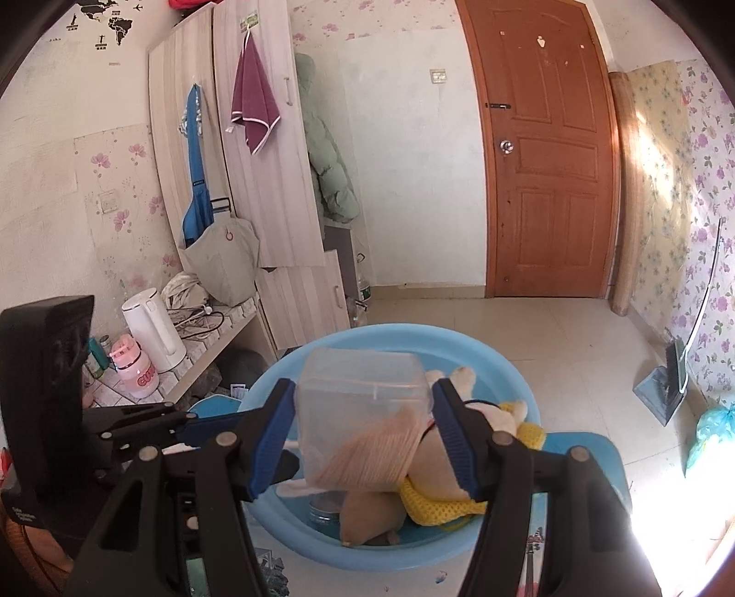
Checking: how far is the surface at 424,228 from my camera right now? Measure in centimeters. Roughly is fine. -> 150
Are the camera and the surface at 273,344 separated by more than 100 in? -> No
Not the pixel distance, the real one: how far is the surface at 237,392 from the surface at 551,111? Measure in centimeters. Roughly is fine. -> 204
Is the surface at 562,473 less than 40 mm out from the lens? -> No
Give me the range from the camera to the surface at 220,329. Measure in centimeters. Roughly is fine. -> 85
